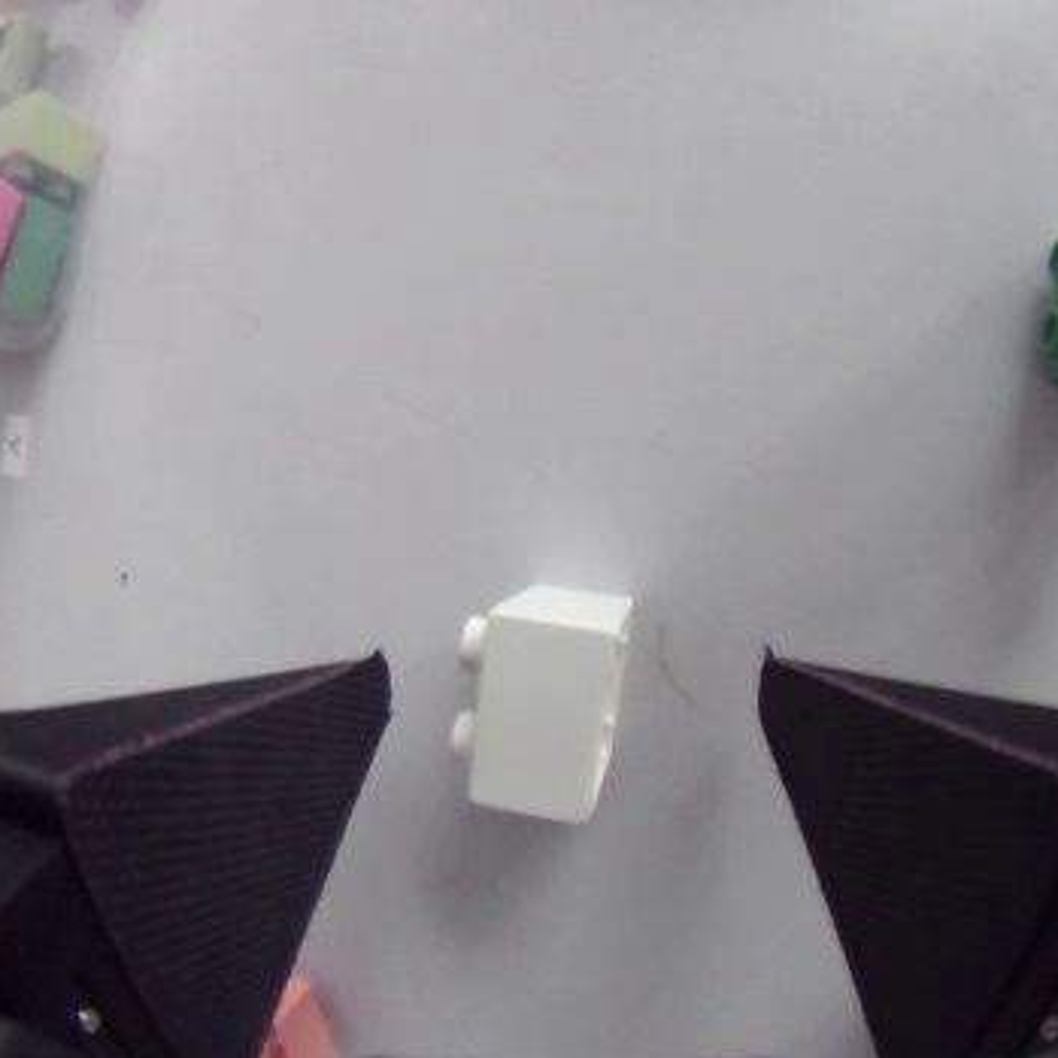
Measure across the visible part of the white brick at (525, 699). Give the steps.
Physical span ≈ 2.2 cm
Edge pixels: (469, 691), (620, 713)
Span in pixels = √((620 - 469)² + (713 - 691)²) = 153 px
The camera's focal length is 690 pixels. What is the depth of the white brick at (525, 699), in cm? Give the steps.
Distance from the camera = focal length × physical span / span in pixels = 690 × 2.2 / 153 = 9.9 cm
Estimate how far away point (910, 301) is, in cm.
11.7
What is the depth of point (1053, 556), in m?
0.11
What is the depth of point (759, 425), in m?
0.12
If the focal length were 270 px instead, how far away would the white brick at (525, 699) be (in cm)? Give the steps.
Distance from the camera = focal length × physical span / span in pixels = 270 × 2.2 / 153 = 3.9 cm
